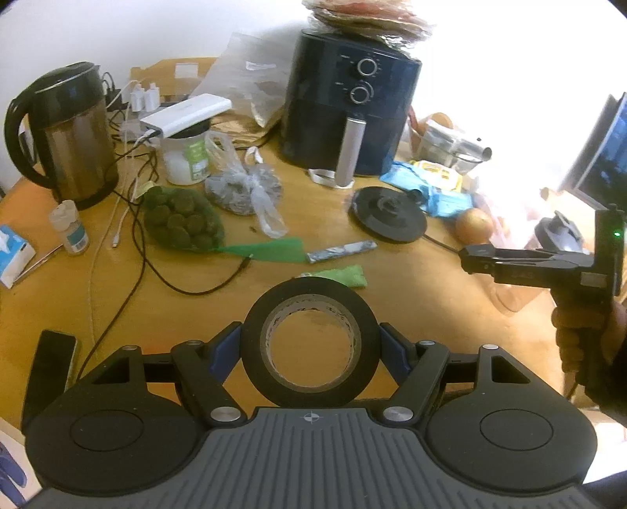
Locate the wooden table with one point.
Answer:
[59, 305]

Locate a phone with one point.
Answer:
(47, 376)

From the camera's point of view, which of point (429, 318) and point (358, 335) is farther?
point (429, 318)

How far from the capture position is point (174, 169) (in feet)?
1.273

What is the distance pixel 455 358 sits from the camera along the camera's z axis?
0.090m

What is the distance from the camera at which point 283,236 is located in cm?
39.6

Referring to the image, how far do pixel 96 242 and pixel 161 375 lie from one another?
1.163ft

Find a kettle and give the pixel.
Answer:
(67, 133)

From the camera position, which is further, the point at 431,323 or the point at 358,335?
the point at 431,323

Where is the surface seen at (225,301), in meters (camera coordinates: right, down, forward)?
(-0.102, 0.041, 0.311)

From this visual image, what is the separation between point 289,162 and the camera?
0.514 m

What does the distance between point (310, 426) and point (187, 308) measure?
0.275 meters

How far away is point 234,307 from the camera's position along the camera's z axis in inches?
12.17

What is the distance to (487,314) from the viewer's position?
372 millimetres

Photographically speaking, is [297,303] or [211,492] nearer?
[211,492]

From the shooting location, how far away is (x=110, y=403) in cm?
5.4

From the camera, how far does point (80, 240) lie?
0.292 meters

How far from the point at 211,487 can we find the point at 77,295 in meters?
0.352

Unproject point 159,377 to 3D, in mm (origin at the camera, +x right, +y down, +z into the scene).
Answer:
(-54, 39, 83)

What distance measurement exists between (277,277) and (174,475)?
311 mm
